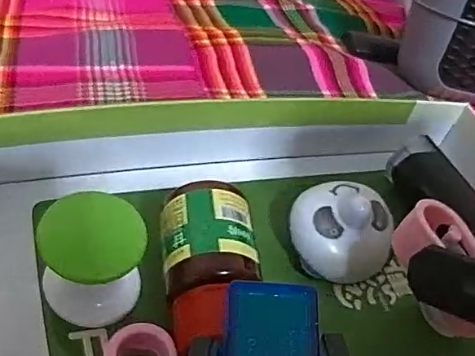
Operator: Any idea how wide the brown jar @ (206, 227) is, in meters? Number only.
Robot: 0.029
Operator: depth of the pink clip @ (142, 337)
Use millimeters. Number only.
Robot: 141
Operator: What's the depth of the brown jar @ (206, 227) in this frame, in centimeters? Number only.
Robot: 15.3
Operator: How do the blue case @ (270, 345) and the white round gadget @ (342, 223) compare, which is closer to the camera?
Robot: blue case
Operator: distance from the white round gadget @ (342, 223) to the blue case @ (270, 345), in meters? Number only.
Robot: 0.086
